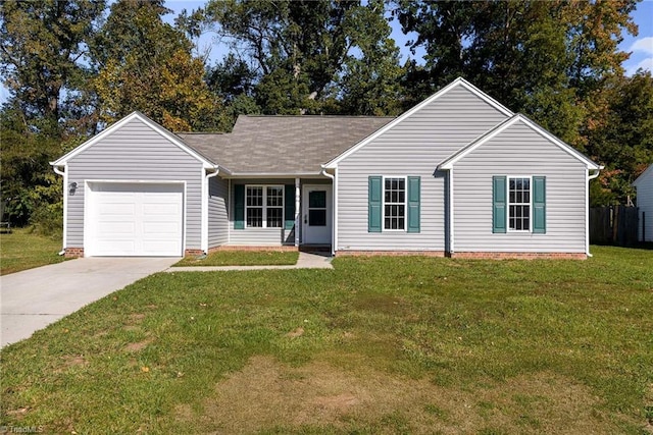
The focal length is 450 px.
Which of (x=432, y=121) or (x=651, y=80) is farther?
(x=651, y=80)

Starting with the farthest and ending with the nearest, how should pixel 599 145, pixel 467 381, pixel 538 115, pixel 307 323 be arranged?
pixel 599 145, pixel 538 115, pixel 307 323, pixel 467 381

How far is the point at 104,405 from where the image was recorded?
3.69m

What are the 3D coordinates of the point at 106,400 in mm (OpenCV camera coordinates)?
(-1848, 1544, 3775)

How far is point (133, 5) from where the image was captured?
33688mm

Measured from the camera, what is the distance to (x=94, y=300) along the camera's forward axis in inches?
296

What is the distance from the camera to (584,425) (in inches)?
135

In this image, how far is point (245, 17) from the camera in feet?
109

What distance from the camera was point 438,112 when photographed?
44.7 feet

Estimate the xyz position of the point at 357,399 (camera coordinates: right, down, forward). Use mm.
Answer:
(268, 1572, 3867)

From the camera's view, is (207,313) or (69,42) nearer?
(207,313)

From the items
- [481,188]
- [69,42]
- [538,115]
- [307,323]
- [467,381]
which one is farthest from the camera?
[69,42]

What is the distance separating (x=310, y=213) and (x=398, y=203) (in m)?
3.65

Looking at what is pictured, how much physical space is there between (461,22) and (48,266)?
85.5 feet

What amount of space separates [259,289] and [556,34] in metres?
22.9

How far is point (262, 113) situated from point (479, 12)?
14984 mm

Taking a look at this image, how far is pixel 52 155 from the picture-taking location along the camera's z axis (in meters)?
27.3

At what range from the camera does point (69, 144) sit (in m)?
28.5

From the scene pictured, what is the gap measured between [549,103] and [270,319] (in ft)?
73.8

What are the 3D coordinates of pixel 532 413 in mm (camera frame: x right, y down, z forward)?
(1657, 1579, 3619)

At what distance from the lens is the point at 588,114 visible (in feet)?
95.1

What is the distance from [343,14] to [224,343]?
3339cm

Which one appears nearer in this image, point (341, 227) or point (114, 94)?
point (341, 227)
